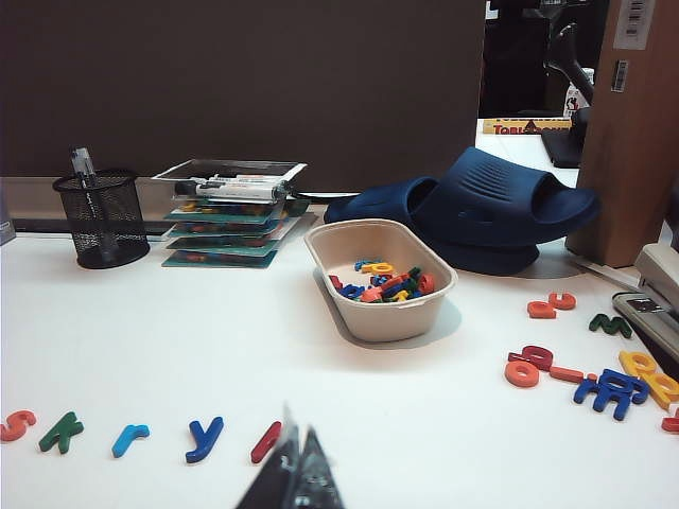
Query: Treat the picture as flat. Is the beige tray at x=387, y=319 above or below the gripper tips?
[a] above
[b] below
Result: a
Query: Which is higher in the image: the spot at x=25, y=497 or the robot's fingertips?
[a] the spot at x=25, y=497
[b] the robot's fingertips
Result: b
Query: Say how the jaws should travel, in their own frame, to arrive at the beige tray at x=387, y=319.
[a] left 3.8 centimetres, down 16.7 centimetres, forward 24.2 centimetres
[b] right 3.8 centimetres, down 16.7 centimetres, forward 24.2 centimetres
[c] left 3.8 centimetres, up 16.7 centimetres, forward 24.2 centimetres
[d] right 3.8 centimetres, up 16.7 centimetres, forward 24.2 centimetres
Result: b
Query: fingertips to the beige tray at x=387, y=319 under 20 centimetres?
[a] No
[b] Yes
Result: a
